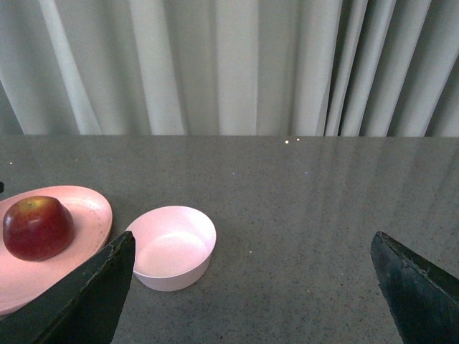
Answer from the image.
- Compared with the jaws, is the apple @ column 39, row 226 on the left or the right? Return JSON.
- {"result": "left"}
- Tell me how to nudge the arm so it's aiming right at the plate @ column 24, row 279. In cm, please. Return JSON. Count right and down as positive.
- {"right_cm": -27.1, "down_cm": 22.7}
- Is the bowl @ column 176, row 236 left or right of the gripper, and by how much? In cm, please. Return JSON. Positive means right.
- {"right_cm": -9.0}
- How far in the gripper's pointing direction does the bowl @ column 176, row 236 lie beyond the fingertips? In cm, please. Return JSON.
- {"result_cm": 25.2}
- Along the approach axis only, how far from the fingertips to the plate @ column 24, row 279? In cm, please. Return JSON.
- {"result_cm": 16.9}
